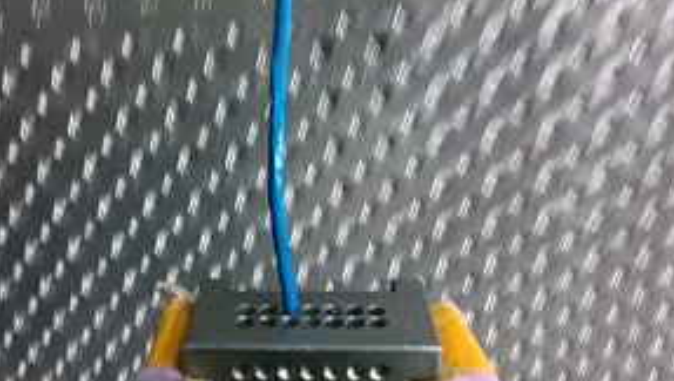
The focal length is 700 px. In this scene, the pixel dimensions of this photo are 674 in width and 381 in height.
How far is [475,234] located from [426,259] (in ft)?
0.077

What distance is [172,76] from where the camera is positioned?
26.4 cm

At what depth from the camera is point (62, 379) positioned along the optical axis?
347 millimetres

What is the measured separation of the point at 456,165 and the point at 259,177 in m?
0.078

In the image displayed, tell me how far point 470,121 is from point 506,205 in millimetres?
40

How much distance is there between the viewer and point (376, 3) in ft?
0.812

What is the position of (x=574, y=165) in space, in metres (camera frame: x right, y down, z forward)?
(0.090, -0.009, 0.274)

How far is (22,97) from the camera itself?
10.67 inches

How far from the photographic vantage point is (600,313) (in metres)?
0.309

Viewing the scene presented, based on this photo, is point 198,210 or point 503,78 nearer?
point 503,78

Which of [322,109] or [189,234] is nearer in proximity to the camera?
[322,109]

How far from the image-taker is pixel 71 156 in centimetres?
28.3

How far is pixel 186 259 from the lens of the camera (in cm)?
30.6

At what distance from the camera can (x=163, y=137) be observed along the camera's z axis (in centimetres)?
27.7

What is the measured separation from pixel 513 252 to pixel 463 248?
0.066ft

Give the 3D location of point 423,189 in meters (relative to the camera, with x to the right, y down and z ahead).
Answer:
(0.034, 0.000, 0.283)

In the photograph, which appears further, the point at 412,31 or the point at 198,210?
the point at 198,210

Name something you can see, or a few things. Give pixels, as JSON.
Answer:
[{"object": "grey connector", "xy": [308, 344]}]
